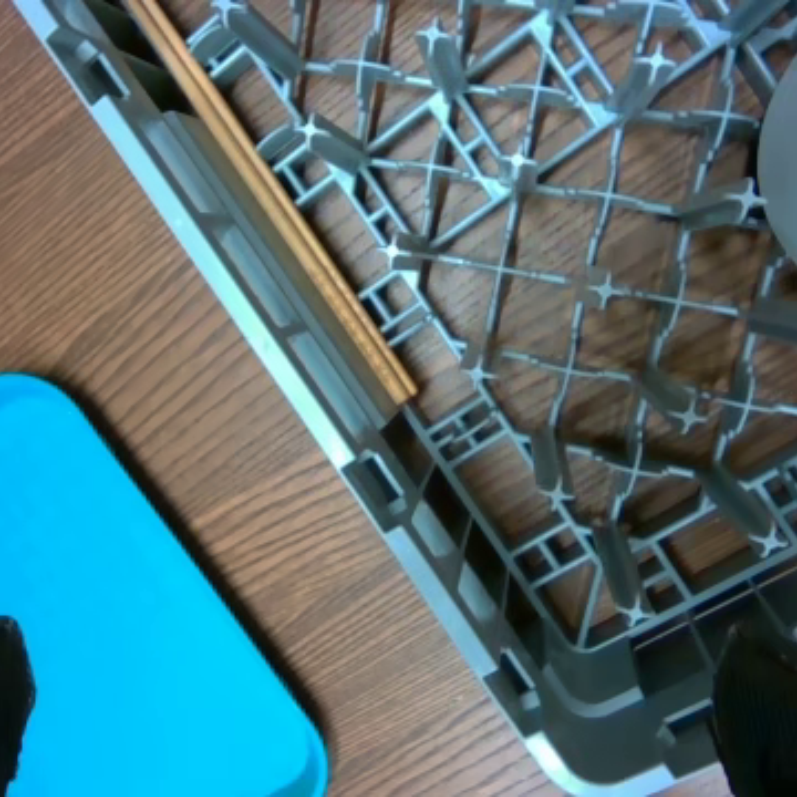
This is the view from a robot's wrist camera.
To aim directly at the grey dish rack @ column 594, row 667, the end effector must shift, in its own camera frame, down.
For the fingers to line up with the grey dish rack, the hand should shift 103 millimetres right.
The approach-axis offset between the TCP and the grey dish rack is 178 millimetres.
